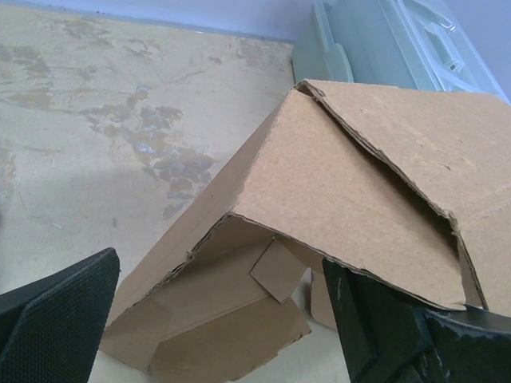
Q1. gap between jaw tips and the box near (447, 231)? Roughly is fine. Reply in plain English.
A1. 0.08 m from the fingertips.

